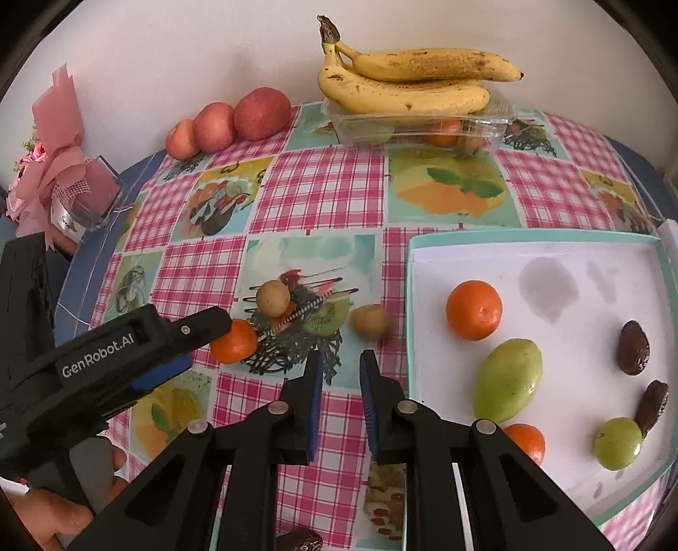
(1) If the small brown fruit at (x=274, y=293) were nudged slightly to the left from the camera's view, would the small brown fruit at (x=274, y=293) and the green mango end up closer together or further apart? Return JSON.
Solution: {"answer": "further apart"}
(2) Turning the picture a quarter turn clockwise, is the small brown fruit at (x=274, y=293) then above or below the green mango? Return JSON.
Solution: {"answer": "above"}
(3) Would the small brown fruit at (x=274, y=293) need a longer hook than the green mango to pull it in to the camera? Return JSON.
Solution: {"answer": "yes"}
